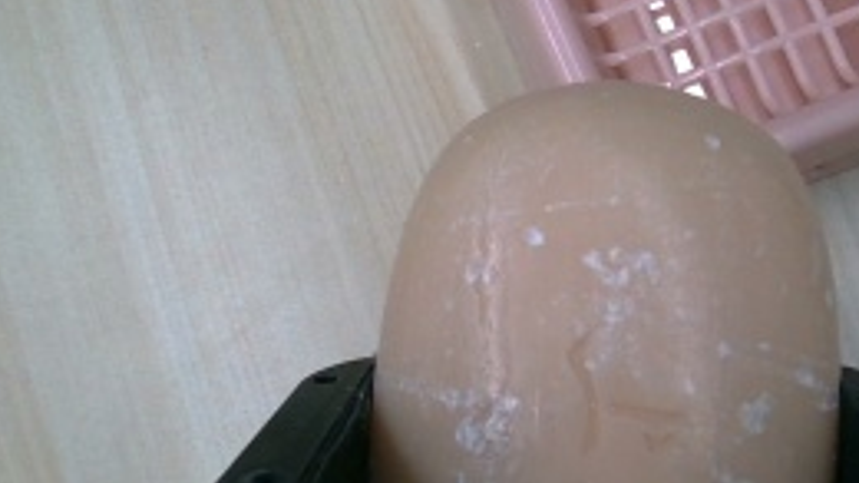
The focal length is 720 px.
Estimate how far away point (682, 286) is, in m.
0.073
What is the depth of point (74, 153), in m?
0.174
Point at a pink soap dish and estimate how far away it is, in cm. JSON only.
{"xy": [827, 44], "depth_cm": 15.1}
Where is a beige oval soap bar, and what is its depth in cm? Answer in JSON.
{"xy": [606, 362], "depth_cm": 7.2}
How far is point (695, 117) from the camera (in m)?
0.080
